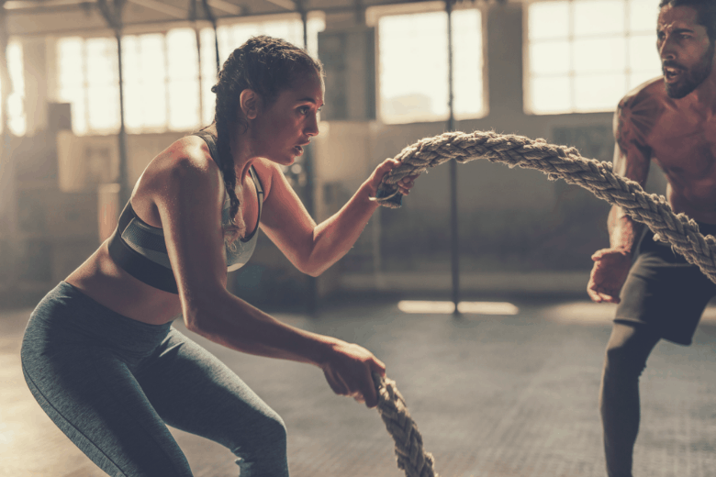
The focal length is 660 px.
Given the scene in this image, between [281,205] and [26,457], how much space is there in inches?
77.9

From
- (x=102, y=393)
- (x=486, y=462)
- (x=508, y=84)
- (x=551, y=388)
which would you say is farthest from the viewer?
(x=508, y=84)

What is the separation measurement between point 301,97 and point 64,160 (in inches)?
281

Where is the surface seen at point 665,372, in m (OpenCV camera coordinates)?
(1.68, 0.74, 3.60)

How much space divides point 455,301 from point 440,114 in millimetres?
2291

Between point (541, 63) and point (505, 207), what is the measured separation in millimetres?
1514

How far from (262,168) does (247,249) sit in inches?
7.8

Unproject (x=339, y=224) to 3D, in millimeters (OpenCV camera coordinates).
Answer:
(-34, -26, 1202)

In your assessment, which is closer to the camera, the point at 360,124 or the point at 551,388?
the point at 551,388

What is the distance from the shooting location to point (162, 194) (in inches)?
38.2

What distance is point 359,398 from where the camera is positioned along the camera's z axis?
818 mm

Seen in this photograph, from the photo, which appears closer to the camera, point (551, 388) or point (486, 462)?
point (486, 462)

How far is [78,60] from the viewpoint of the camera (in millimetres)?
7895

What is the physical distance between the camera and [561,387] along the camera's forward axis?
11.0 feet

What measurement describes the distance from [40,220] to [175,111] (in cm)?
191

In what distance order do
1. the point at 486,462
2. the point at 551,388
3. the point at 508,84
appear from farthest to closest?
the point at 508,84
the point at 551,388
the point at 486,462

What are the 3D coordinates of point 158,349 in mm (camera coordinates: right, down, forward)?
(-367, 205, 1209)

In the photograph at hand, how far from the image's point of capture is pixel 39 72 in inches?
309

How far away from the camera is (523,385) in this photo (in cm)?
343

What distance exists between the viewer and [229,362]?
407 cm

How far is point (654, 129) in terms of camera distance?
1.75 metres

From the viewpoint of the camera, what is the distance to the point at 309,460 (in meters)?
2.51

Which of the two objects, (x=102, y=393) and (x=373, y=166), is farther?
(x=373, y=166)
